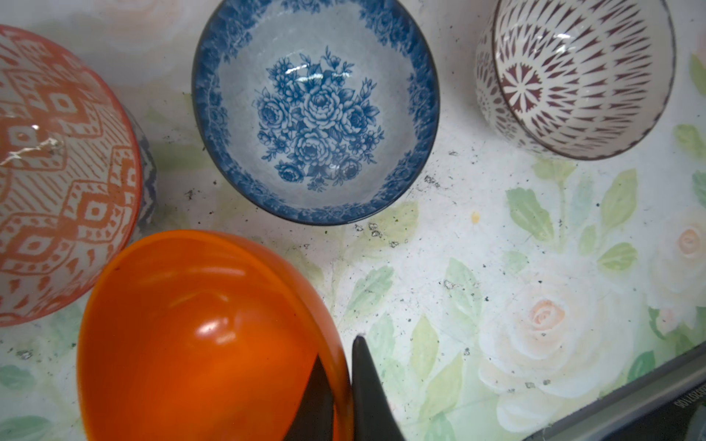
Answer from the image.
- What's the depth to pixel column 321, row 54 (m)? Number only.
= 0.162
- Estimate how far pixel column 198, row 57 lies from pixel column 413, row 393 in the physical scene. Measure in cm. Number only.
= 23.8
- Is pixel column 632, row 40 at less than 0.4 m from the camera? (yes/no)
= Yes
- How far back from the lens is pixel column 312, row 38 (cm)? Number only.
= 15.4
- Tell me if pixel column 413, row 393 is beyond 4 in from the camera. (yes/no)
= Yes
